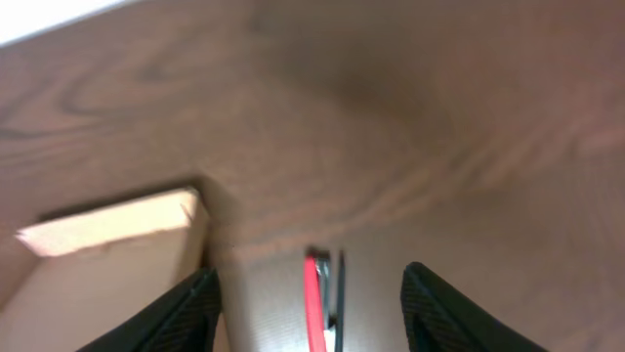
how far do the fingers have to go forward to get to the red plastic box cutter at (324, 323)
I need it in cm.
~15.7 cm
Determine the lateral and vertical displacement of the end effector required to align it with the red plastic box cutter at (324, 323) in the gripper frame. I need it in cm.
1.4 cm to the right, 19.9 cm down
